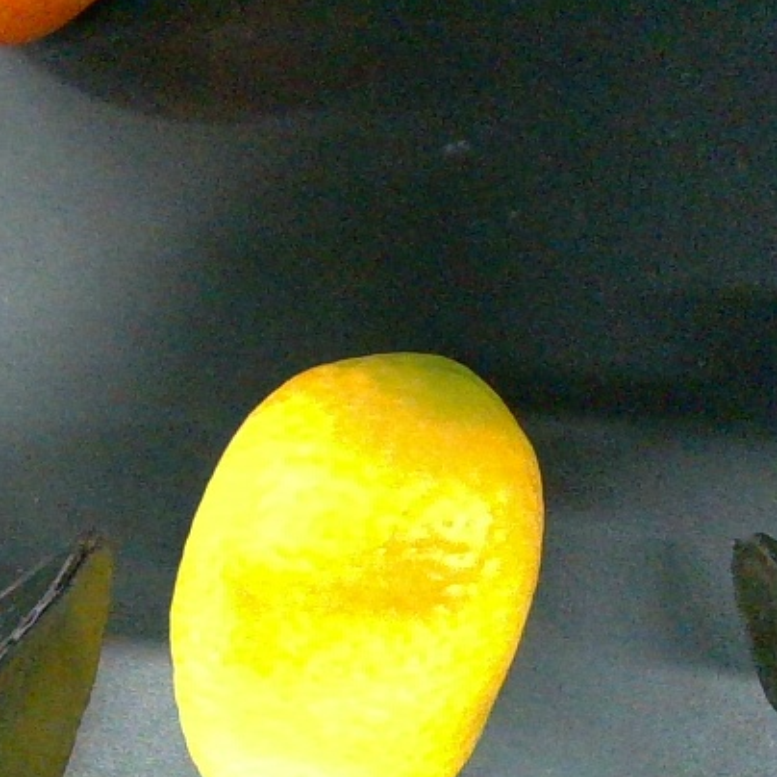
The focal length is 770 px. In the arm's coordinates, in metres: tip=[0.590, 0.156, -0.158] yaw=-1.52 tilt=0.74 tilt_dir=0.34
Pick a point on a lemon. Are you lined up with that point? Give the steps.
Lemon: at (358, 593)
Where the gripper would land if lowered straight down: (415, 561)
Gap right in the image ≈ -0.007 m
Gap up in the image ≈ -0.004 m
Image right, in the arm's axes = (cos(yaw), sin(yaw)) = (cos(-1.52), sin(-1.52)) = (0.051, -0.999)
Image up, in the arm's axes = (-sin(yaw), cos(yaw)) = (0.999, 0.051)
Move = gap right · image right + gap up · image up = -0.007 · (0.051, -0.999) + (-0.004) · (0.999, 0.051) = (-0.004, 0.007) m
New position = tip + move = (0.590, 0.156) + (-0.004, 0.007) = (0.586, 0.163) m
Distance to move = √((-0.004)² + 0.007²) = 0.008 m
Lined up (within 0.02 m)? 0.008 < 0.02, so yes
